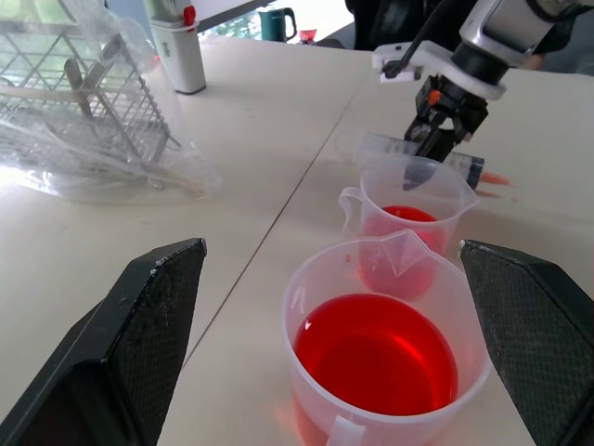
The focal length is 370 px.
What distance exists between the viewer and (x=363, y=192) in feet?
0.871

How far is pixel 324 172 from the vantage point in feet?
1.353

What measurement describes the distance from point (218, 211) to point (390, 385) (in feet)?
0.766

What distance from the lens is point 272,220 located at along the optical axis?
35.8 cm

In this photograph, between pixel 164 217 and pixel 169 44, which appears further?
pixel 169 44

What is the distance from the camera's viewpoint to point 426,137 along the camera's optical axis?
329 millimetres

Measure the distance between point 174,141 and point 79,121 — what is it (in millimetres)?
114

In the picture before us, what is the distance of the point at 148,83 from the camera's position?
0.355 m

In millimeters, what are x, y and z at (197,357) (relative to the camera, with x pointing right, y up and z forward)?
(-70, -93, 261)

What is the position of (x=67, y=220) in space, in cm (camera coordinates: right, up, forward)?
(-23.0, 0.5, 36.9)

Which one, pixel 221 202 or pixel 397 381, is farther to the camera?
pixel 221 202

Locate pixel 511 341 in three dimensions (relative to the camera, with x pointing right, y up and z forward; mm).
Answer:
(46, -24, 77)

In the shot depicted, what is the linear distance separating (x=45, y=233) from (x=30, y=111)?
120mm

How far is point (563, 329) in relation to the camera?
6.3cm

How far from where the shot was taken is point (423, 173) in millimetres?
281

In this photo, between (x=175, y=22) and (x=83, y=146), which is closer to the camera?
(x=83, y=146)

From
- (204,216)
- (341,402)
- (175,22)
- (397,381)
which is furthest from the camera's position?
(175,22)

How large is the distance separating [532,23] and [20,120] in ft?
1.328

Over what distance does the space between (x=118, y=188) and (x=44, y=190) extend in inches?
3.73

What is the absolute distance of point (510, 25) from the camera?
0.267 meters

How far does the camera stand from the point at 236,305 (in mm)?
291

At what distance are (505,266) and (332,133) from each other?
1.362ft

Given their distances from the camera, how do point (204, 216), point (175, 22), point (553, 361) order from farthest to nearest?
point (175, 22) → point (204, 216) → point (553, 361)
